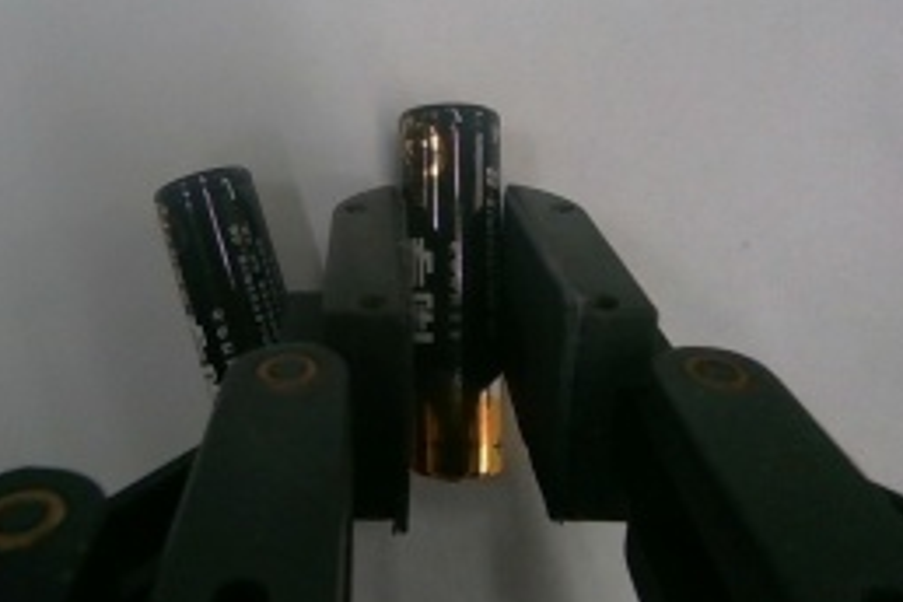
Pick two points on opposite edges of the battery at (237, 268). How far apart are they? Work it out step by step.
Physical size ≈ 1.3 cm
Opposite edges: (181, 285), (275, 257)
Size in the image = √((275 − 181)² + (285 − 257)²) = 98 px
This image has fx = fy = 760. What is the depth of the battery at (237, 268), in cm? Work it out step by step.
Distance from the camera = focal length × physical size ÷ size in the image = 760 × 1.3 ÷ 98 = 10.1 cm
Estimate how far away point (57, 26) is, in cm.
12.0
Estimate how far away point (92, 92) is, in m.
0.119
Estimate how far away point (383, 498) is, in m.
0.075
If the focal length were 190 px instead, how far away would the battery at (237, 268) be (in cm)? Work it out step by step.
Distance from the camera = focal length × physical size ÷ size in the image = 190 × 1.3 ÷ 98 = 2.5 cm
